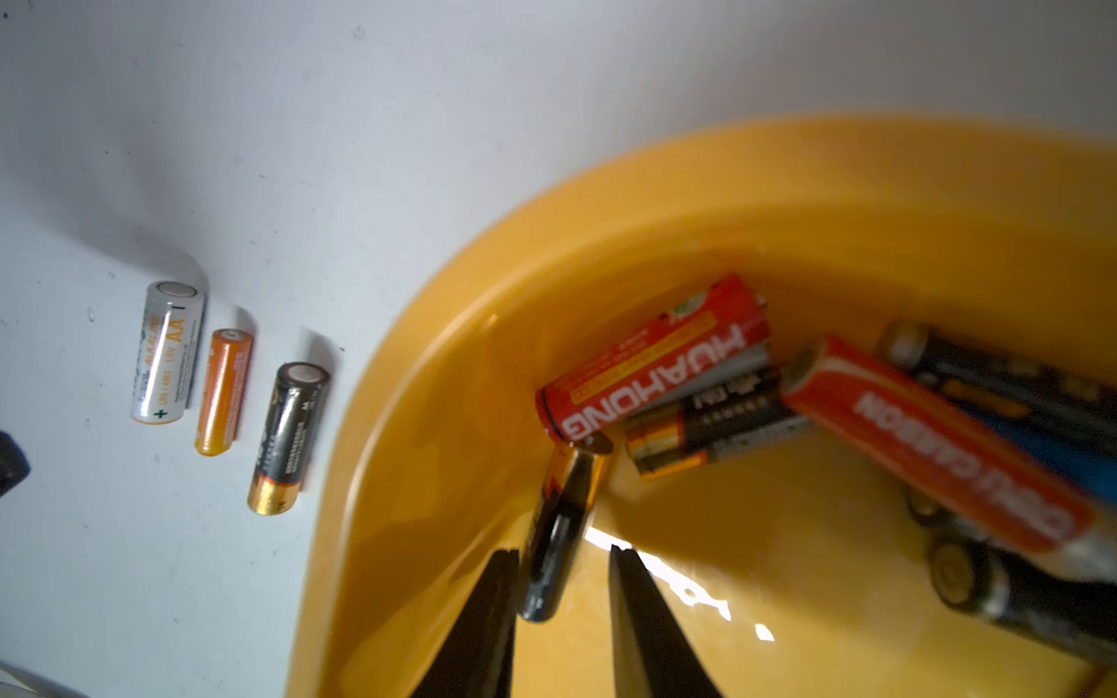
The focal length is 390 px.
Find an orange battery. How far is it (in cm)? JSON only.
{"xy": [230, 345], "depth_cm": 12.7}
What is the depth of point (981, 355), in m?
0.071
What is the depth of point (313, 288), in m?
0.122
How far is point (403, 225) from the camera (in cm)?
11.0
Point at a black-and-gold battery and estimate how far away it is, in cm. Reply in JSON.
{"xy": [300, 379], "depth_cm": 12.1}
